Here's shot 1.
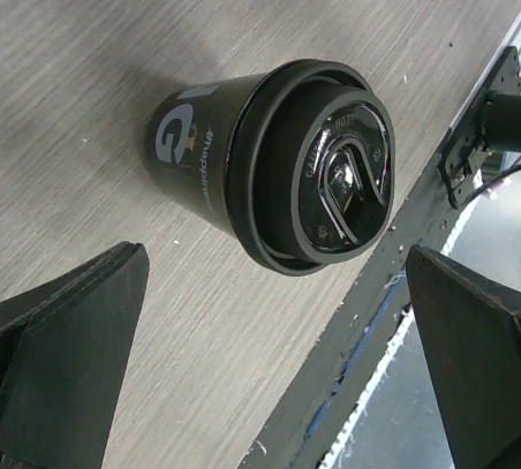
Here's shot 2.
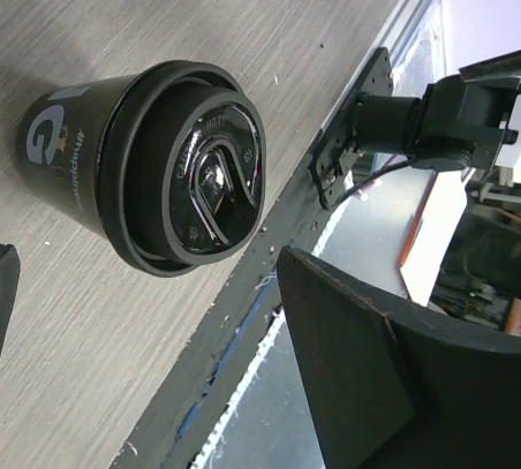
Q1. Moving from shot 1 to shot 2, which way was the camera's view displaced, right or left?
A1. right

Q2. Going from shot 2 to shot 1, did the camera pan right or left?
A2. left

